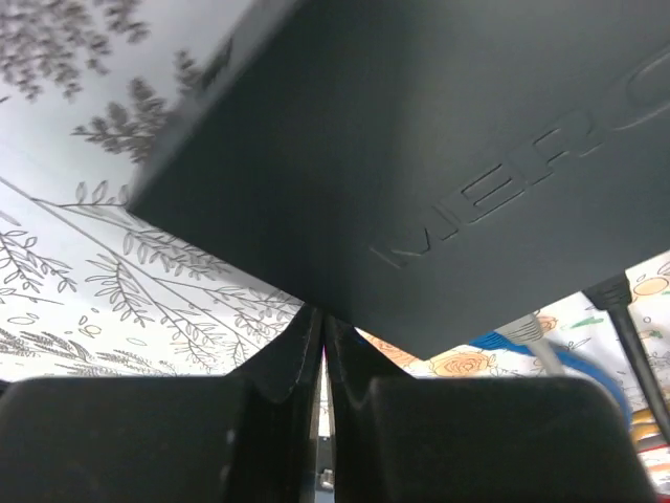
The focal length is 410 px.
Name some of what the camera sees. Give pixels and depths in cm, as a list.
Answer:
- black box (419, 136): 6.9 cm

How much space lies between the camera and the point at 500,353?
18.9 cm

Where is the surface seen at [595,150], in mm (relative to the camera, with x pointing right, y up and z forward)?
(47, 18, 71)

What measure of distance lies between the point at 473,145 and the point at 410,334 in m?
0.063

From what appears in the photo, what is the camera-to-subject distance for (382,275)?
0.096 m

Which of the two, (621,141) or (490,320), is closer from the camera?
(621,141)

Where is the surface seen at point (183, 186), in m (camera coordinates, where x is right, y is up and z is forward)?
(-0.027, 0.013, 0.076)

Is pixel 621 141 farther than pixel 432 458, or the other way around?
pixel 621 141

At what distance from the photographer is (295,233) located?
0.085m

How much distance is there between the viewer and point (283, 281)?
98mm

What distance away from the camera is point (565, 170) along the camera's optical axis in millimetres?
74

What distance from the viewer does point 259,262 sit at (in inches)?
3.63

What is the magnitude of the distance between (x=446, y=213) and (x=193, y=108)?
0.172ft

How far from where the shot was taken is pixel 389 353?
18.1 cm

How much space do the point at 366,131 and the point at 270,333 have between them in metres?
0.112

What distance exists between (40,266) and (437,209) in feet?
0.392

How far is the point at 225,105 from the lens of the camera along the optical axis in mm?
65

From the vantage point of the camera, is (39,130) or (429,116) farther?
(39,130)
